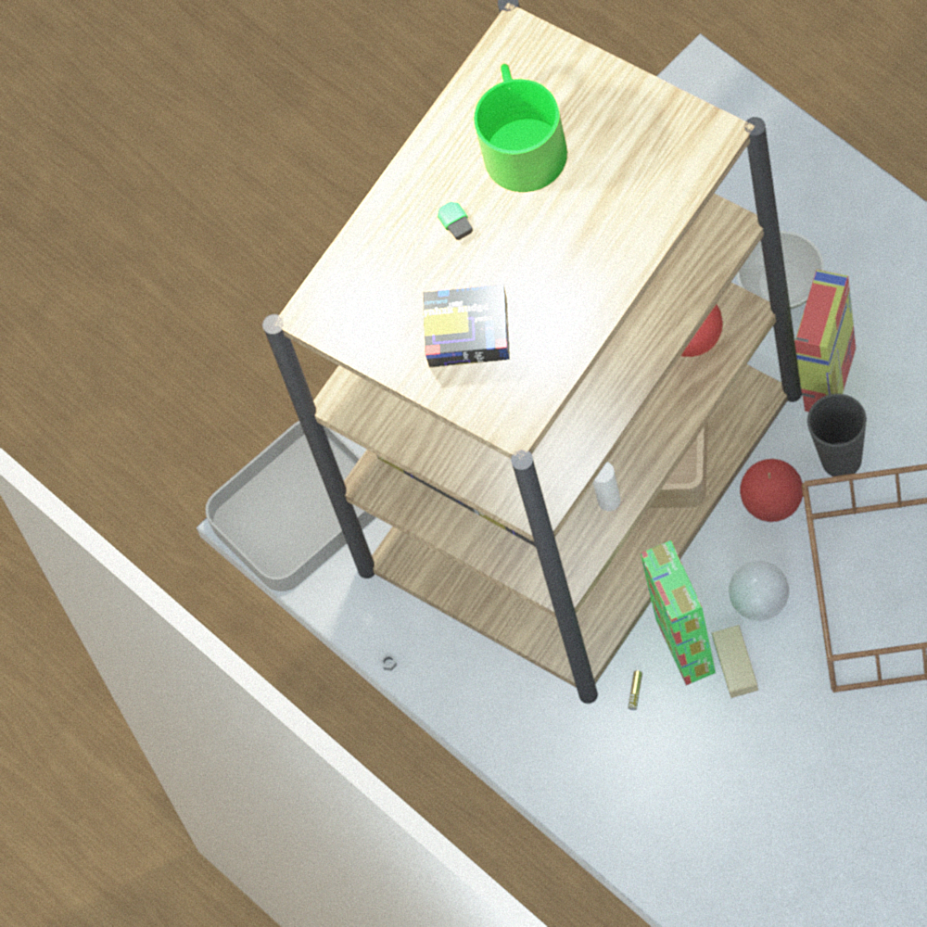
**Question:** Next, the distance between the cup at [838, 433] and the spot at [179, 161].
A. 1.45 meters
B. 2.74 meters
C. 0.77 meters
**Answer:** A. 1.45 meters

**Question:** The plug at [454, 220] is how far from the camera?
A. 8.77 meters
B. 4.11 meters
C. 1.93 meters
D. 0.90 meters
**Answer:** B. 4.11 meters

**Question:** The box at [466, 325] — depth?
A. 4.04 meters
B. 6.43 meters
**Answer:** A. 4.04 meters

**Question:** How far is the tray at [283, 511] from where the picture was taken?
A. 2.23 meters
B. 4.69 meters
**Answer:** B. 4.69 meters

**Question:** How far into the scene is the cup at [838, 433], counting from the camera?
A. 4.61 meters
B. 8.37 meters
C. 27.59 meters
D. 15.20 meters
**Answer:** A. 4.61 meters

